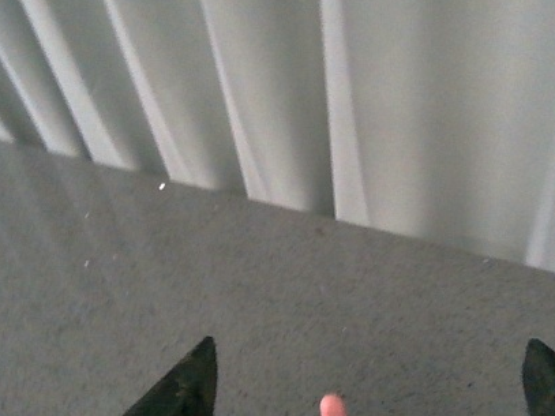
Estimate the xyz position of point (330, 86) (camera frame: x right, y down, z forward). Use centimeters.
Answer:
(4.6, -10.4, 47.0)

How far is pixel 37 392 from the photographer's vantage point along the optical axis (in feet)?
1.50

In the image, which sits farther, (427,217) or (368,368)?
(427,217)

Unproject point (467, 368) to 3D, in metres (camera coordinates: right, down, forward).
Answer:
(0.143, 0.121, 0.396)

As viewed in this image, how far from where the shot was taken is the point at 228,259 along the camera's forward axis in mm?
544

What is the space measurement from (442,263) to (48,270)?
0.40m

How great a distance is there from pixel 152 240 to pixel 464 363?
34.5cm

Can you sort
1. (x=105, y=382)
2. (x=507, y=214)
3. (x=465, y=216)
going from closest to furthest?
(x=105, y=382) < (x=507, y=214) < (x=465, y=216)

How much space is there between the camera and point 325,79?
0.51 meters

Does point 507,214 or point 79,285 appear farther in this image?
point 79,285

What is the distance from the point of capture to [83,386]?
17.77 inches

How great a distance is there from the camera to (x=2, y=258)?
2.024 feet

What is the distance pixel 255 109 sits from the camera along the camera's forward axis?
54.0 cm

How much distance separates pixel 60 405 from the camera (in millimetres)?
441

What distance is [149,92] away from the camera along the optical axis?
600mm

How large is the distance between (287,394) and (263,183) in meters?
0.26

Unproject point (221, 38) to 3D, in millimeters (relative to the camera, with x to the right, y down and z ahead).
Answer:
(-49, -152, 497)

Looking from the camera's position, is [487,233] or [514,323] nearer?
[514,323]

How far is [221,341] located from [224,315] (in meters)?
0.03

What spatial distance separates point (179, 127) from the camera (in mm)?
624

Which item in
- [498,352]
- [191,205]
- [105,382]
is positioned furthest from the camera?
[191,205]

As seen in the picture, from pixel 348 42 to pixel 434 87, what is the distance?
0.08 metres

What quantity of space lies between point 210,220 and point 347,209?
15.1 centimetres
